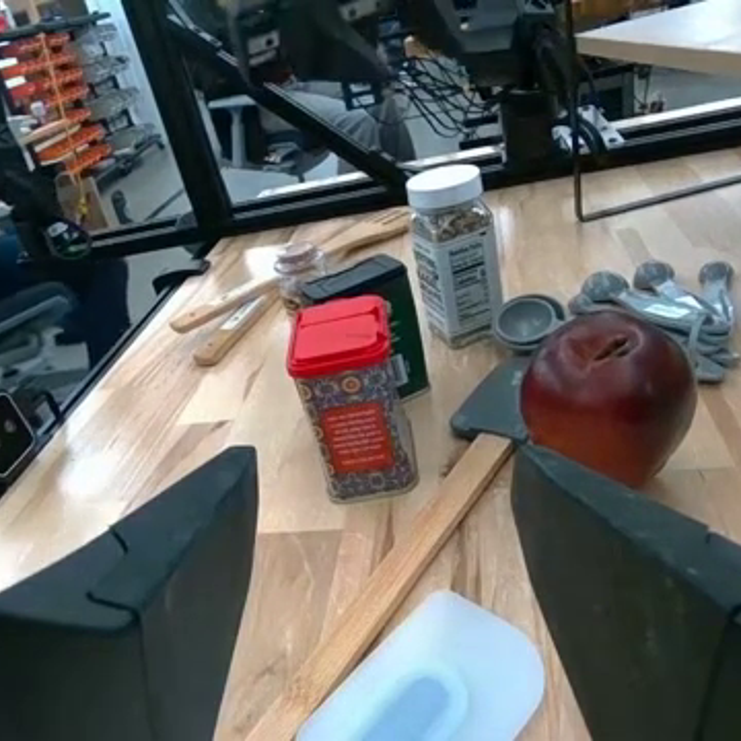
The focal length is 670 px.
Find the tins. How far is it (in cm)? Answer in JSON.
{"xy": [350, 392], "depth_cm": 30.0}
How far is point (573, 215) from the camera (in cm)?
59.0
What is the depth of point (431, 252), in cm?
41.2
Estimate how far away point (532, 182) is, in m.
0.694
